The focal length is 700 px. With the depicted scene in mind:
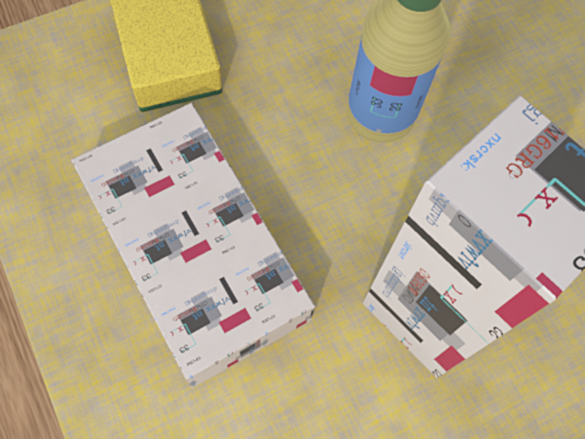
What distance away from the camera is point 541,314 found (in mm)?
498

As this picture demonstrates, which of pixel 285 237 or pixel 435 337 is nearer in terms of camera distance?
pixel 435 337

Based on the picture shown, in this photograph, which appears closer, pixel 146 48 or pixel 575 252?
pixel 575 252

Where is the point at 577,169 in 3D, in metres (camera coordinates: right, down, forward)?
(0.124, -0.022, 0.305)

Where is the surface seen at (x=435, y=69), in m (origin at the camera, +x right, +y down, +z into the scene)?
(0.096, -0.101, 0.469)

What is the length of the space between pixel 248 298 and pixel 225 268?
2.6 centimetres

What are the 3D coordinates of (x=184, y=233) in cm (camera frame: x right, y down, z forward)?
(-7.3, 0.9, 46.7)

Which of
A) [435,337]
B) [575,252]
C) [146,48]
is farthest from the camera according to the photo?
[146,48]

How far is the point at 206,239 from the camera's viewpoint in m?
0.466

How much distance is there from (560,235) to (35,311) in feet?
1.163

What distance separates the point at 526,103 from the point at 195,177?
24.1 centimetres

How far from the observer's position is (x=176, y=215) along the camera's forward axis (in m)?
0.472

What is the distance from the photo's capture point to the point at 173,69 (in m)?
0.518

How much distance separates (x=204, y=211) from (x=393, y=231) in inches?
5.61

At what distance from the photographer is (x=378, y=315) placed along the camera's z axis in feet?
1.592

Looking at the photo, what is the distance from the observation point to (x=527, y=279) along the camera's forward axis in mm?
289

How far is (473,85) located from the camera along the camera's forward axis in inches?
22.27

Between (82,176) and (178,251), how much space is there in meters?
0.088

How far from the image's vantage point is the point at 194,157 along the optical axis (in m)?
0.488

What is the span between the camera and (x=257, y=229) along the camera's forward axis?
1.543ft

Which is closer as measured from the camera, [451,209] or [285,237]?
[451,209]

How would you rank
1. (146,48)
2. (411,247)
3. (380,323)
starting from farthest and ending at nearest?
(146,48) → (380,323) → (411,247)

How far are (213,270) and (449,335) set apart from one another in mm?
157
